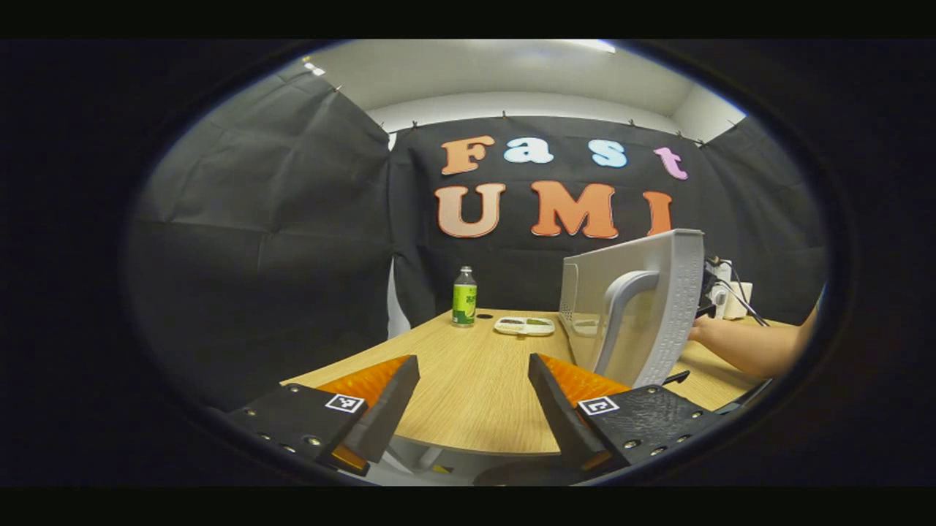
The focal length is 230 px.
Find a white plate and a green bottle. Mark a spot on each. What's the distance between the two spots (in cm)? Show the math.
White plate: at (525, 326), depth: about 64.2 cm
Green bottle: at (464, 296), depth: about 64.2 cm
Offset across the image: about 20.3 cm
Depth offset = 64.2 - 64.2 = 0.0 cm
Straight-line distance = sqrt(offset across the image^2 + depth offset^2) = sqrt(20.3^2 + 0.0^2) = 20.3 cm
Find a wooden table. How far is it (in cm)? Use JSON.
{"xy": [475, 409], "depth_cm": 25.2}
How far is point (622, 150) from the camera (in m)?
0.828
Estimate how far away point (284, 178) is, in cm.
56.5
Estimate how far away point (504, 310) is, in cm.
92.5
